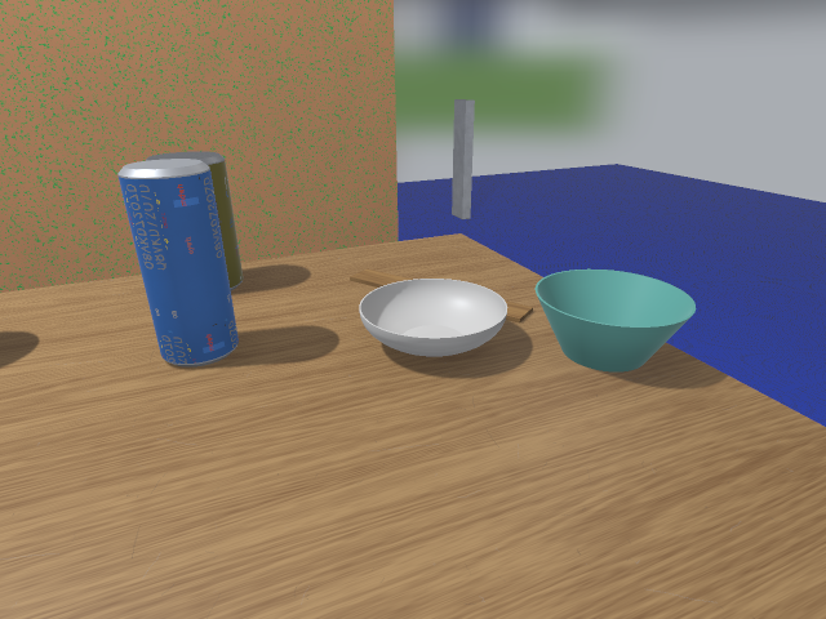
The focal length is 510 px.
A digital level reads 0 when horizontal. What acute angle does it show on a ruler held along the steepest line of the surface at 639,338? 63 deg
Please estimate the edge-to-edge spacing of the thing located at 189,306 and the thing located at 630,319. 214 mm
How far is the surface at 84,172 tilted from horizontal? 90 deg
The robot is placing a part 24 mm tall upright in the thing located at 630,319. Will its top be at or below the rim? Yes
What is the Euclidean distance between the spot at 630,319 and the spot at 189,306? 314 mm
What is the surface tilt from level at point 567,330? 62 deg
